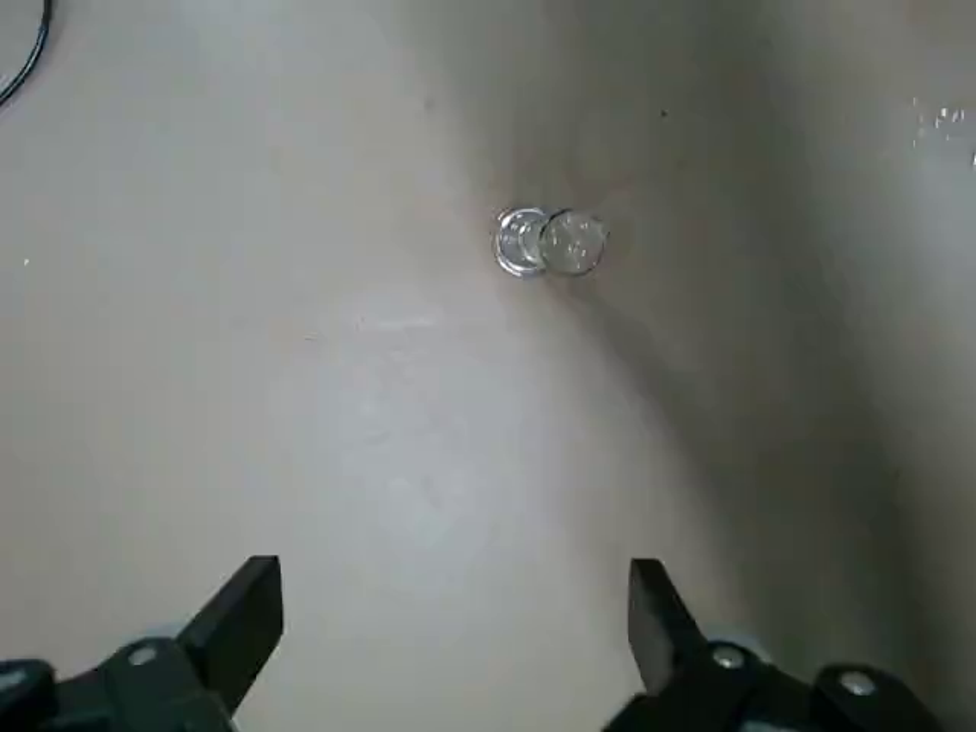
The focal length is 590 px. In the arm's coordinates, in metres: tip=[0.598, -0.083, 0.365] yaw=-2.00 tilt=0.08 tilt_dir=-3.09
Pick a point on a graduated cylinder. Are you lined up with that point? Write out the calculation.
Graduated cylinder: at (548, 243)
Spot straight below the gripper: (472, 348)
Gap right in the picture ≈ 0.065 m
Gap up in the picture ≈ 0.090 m
Picture right, in the arm's axes = (cos(yaw), sin(yaw)) = (cos(-2.00), sin(-2.00)) = (-0.416, -0.909)
Picture up, in the arm's axes = (-sin(yaw), cos(yaw)) = (0.909, -0.416)
Move = gap right × picture right + gap up × picture up = 0.065 × (-0.416, -0.909) + 0.090 × (0.909, -0.416) = (0.055, -0.097) m
Goal = tip + move = (0.598, -0.083) + (0.055, -0.097) = (0.653, -0.180) m
Distance to move = √(0.055² + (-0.097)²) = 0.112 m
Lined up (within 0.02 m)? 0.112 ≥ 0.02, so no
